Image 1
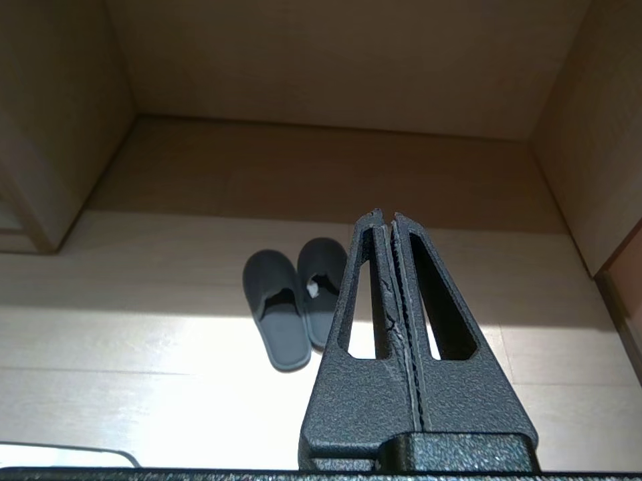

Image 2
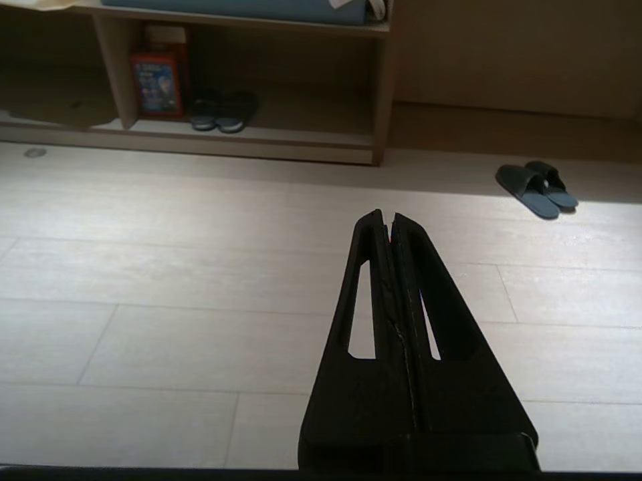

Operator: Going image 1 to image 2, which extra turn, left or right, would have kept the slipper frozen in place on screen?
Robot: Right
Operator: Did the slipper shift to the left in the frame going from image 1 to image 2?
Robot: No
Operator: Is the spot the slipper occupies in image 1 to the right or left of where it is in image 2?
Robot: Left
